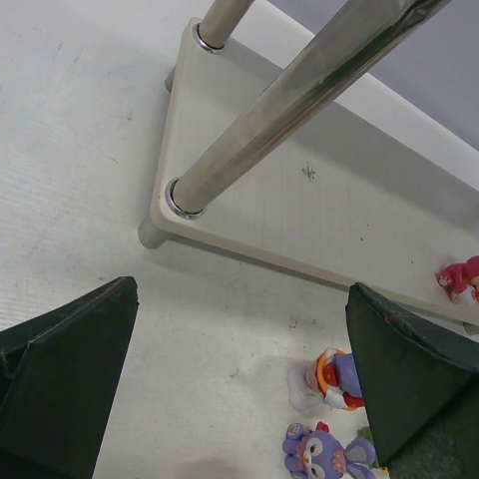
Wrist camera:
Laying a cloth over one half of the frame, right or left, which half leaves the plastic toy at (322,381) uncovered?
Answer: left
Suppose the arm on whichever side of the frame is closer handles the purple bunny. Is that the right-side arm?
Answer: yes
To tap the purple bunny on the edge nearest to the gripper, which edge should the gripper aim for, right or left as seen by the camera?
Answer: left
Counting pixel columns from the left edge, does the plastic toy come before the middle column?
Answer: no
